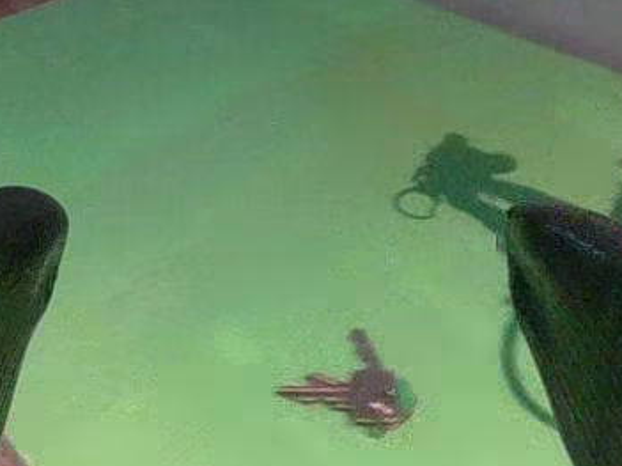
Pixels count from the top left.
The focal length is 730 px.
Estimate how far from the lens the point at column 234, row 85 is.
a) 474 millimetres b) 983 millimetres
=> a)
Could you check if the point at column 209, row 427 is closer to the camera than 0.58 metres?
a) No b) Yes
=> b)
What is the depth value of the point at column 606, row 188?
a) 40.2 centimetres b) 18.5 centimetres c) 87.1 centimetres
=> a)
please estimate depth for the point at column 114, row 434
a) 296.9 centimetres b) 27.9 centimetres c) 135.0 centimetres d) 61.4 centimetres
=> b)
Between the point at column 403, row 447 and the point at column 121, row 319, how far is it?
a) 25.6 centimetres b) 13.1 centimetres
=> b)
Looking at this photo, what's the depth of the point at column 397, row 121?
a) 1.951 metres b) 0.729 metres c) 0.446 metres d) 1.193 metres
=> c)
